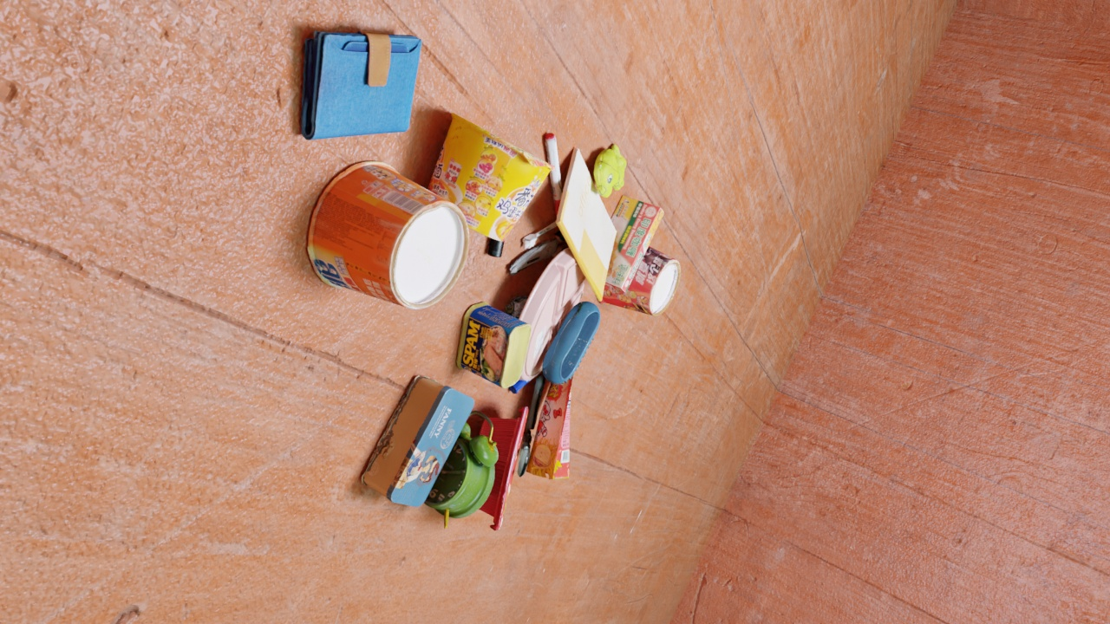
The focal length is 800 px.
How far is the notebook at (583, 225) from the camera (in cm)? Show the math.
Edge pixels: (575, 149), (601, 300)
Physical span across the view ≈ 24.0 cm
Span in pixels = sqrt((601 - 575)^2 + (300 - 149)^2) = 153 px
Depth = focal length * physical span / span in pixels = 800 * 24.0 / 153 = 125.5 cm
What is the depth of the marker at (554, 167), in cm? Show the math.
Edge pixels: (545, 133), (557, 212)
Physical span across the view ≈ 11.9 cm
Span in pixels = sqrt((557 - 545)^2 + (212 - 133)^2) = 80 px
Depth = focal length * physical span / span in pixels = 800 * 11.9 / 80 = 119.0 cm
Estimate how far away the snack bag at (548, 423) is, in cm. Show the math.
Edge pixels: (556, 384), (546, 478)
Physical span across the view ≈ 16.0 cm
Span in pixels = sqrt((556 - 546)^2 + (478 - 384)^2) = 95 px
Depth = focal length * physical span / span in pixels = 800 * 16.0 / 95 = 134.7 cm
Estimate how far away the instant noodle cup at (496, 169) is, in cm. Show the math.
Edge pixels: (443, 143), (537, 193)
Physical span across the view ≈ 12.7 cm
Span in pixels = sqrt((537 - 443)^2 + (193 - 143)^2) = 106 px
Depth = focal length * physical span / span in pixels = 800 * 12.7 / 106 = 95.8 cm
